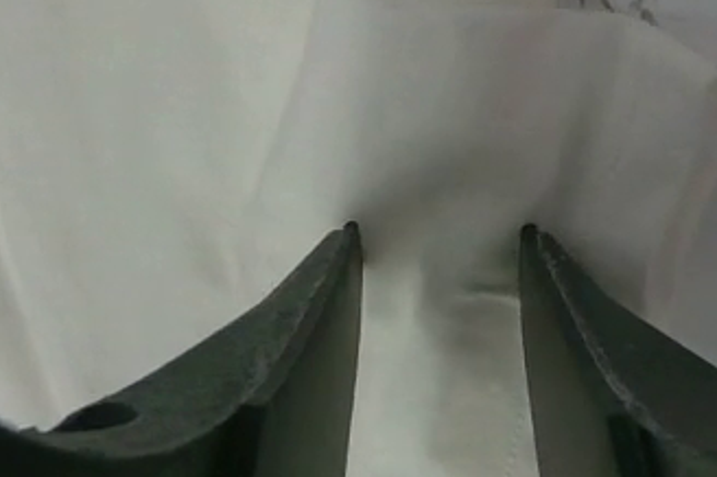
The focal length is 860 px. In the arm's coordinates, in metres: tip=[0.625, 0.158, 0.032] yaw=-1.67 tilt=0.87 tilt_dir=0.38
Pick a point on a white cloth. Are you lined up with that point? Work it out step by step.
White cloth: at (165, 9)
Going straight down, the gripper lands at: (455, 245)
Gap right in the image ≈ -0.067 m
Gap up in the image ≈ 0.044 m
Image right, in the arm's axes = (cos(yaw), sin(yaw)) = (cos(-1.67), sin(-1.67)) = (-0.099, -0.995)
Image up, in the arm's axes = (-sin(yaw), cos(yaw)) = (0.995, -0.099)
Move = gap right × image right + gap up × image up = -0.067 × (-0.099, -0.995) + 0.044 × (0.995, -0.099) = (0.050, 0.062) m
Target = tip + move = (0.625, 0.158) + (0.050, 0.062) = (0.675, 0.220) m
Distance to move = √(0.050² + 0.062²) = 0.080 m
Lined up (within 0.02 m)? 0.080 ≥ 0.02, so no
